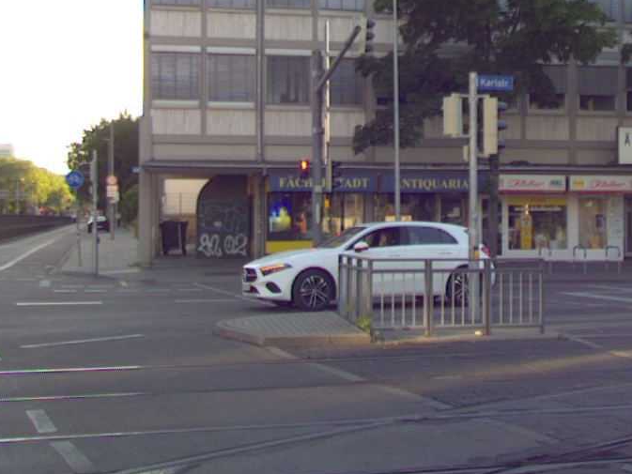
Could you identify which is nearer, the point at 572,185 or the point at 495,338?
the point at 495,338

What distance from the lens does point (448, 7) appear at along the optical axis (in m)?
26.1

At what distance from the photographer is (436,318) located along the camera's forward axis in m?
13.9

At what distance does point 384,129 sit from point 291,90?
4262 mm

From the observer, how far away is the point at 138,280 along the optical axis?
26.1 m

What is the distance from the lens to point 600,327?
12.9 meters

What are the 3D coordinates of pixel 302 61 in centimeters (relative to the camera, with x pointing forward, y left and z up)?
(3048, 40, 559)

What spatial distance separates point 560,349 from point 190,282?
15788mm

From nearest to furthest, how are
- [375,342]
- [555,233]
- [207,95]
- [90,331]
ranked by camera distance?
[375,342] < [90,331] < [207,95] < [555,233]

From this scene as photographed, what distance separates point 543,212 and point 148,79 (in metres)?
13.8

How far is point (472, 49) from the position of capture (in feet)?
102

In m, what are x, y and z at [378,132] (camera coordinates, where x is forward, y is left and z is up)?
(28.16, -1.94, 3.07)

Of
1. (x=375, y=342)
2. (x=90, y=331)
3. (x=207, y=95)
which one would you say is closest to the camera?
(x=375, y=342)

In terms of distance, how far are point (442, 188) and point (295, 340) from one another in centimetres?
1925

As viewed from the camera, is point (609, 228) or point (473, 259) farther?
point (609, 228)

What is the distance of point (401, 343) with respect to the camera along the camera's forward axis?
11161 millimetres

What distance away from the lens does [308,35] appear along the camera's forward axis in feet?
99.8

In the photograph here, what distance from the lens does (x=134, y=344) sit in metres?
11.5

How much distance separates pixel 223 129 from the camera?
30133 millimetres

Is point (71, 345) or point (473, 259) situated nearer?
point (71, 345)

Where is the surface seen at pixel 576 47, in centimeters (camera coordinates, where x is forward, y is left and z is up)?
(2526, -721, 508)

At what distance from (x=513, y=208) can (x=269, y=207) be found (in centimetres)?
827

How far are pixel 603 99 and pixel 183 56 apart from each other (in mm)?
14920
